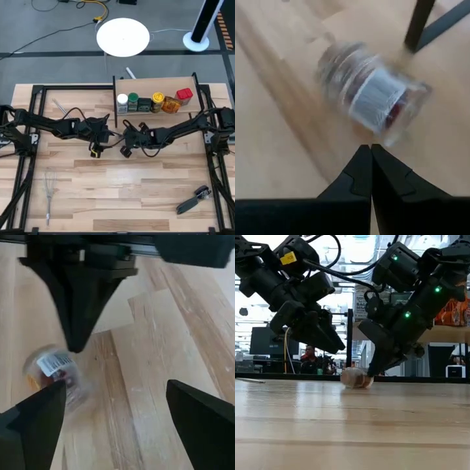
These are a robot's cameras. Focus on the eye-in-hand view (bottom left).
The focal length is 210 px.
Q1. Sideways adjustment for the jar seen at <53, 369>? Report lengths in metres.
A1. Approximately 0.044 metres left.

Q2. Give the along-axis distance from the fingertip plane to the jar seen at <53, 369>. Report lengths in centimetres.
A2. 4.5 centimetres forward.

